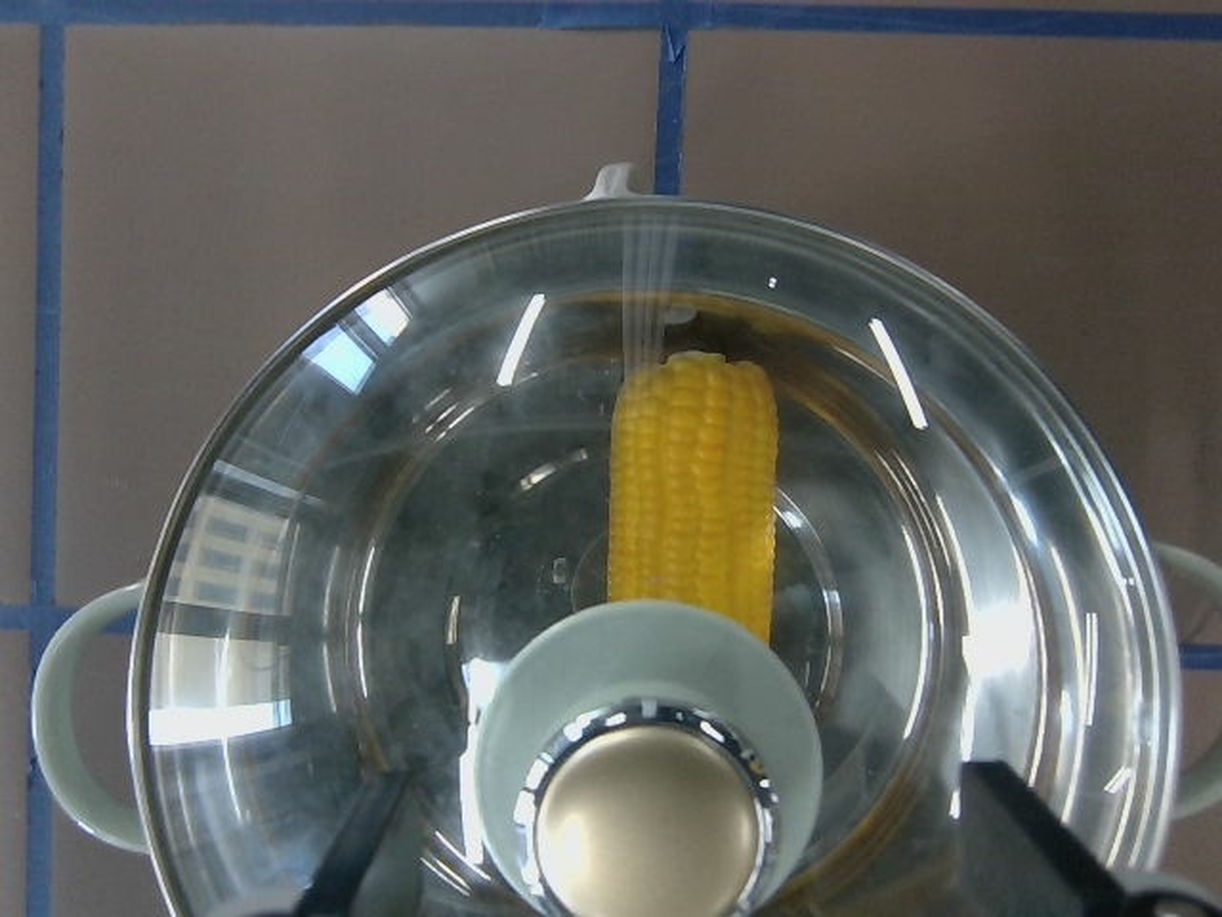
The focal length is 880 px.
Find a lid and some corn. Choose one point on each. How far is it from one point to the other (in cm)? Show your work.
Lid: at (388, 516), depth ~ 25.4 cm
Corn: at (694, 425), depth ~ 24.3 cm
Offset across the image ~ 9.1 cm
Depth offset = 25.4 - 24.3 = 1.1 cm
Straight-line distance = sqrt(offset across the image**2 + depth offset**2) = sqrt(9.1**2 + 1.1**2) = 9.2 cm
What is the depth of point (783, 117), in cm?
33.5
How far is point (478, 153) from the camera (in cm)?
33.8
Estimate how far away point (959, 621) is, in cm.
24.4
